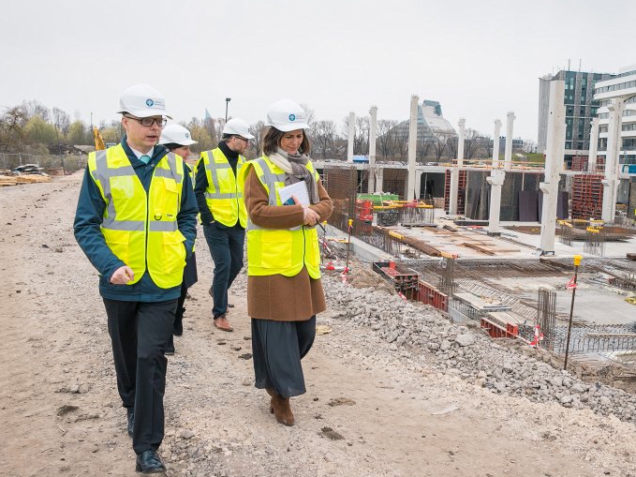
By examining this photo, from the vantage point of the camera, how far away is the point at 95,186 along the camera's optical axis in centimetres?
276

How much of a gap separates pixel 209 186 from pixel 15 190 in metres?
16.7

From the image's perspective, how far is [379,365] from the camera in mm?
4706

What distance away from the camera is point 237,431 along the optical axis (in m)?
3.32

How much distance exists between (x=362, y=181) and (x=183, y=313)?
31358 millimetres

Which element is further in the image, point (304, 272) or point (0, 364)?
point (0, 364)

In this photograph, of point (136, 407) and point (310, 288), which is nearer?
point (136, 407)

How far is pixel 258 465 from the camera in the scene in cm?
298

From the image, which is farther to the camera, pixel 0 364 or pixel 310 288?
pixel 0 364

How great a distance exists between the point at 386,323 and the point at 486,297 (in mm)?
7157

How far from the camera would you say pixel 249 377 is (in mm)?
4218

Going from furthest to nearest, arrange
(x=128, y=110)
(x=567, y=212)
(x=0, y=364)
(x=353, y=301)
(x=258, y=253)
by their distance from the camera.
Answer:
(x=567, y=212) → (x=353, y=301) → (x=0, y=364) → (x=258, y=253) → (x=128, y=110)

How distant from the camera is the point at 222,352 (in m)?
4.73

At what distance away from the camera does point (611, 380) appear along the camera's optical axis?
6.71 meters

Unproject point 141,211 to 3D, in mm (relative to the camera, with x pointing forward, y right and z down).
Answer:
(2803, -835, -130)

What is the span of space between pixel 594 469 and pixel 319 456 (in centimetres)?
152

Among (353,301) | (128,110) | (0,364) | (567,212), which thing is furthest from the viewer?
(567,212)

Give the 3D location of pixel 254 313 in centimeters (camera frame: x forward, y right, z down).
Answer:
(340, -37, 43)

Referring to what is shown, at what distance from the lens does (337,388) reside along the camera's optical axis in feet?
13.5

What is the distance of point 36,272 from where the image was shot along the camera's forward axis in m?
7.46

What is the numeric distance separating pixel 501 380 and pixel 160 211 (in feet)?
10.1

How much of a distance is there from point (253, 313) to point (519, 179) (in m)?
29.9

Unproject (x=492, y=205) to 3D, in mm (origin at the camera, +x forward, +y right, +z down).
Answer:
(25109, 7649, -1437)
